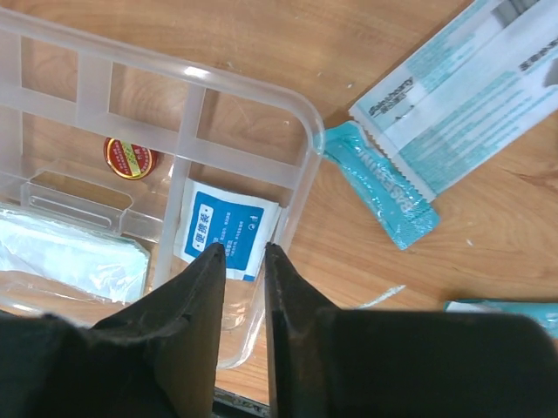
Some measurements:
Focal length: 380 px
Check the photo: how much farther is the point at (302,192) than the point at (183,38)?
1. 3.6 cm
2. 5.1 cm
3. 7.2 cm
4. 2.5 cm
4

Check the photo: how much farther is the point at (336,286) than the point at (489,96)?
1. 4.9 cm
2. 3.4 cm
1

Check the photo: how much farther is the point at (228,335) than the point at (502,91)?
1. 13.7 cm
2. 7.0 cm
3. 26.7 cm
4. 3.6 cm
2

